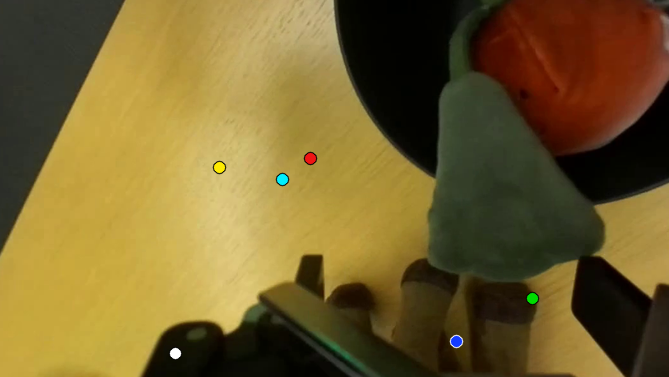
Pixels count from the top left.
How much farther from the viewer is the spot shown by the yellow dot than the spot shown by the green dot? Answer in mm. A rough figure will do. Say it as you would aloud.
seventy-eight millimetres
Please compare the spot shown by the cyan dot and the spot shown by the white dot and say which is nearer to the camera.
the spot shown by the white dot
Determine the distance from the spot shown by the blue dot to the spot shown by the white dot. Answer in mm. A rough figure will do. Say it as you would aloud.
two hundred twenty-two millimetres
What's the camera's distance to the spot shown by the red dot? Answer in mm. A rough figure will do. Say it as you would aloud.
two hundred ninety-six millimetres
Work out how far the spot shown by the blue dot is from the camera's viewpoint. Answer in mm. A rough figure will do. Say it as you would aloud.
two hundred eighty-one millimetres
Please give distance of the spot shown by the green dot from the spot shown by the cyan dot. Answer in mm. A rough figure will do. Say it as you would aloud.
one hundred sixty-eight millimetres
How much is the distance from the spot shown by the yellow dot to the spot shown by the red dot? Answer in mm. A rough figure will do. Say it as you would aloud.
seventy-one millimetres
